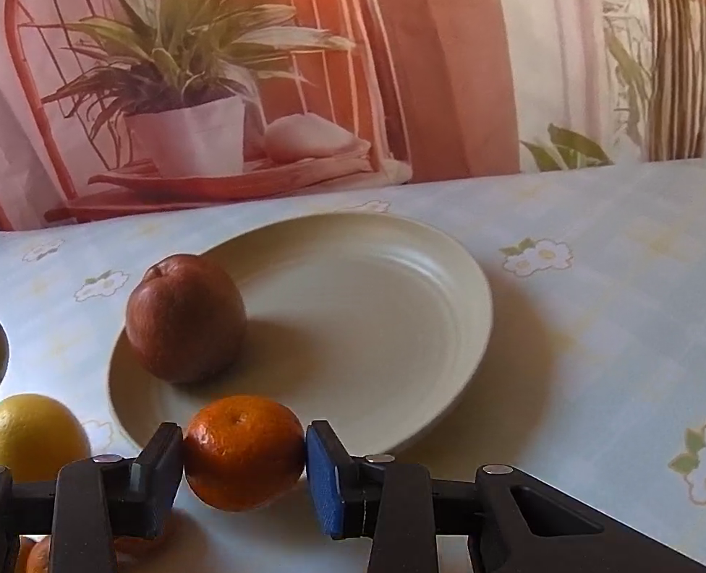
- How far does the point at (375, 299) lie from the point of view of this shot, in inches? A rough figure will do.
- 12 inches
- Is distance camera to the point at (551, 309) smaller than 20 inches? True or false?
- true
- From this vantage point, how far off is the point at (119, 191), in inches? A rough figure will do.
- 23 inches
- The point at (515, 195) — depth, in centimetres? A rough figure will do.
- 38 centimetres
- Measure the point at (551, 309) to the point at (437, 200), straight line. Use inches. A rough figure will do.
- 6 inches
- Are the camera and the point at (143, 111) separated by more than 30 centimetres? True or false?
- true
